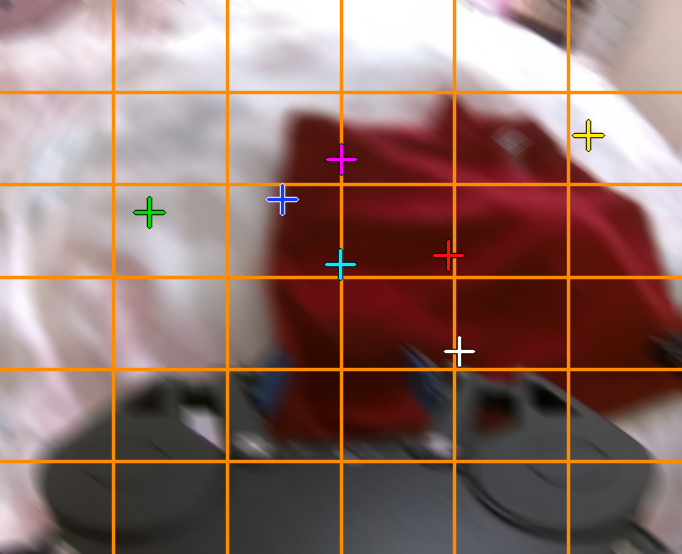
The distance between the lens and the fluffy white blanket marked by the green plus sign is 209 mm.
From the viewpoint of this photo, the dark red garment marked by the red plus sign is 212 mm away.
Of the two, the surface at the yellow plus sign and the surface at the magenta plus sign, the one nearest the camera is the surface at the magenta plus sign.
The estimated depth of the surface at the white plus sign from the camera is 179 mm.
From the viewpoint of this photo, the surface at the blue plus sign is 223 mm away.
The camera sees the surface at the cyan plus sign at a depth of 203 mm.
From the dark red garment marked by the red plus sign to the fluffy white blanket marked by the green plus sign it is 228 mm.
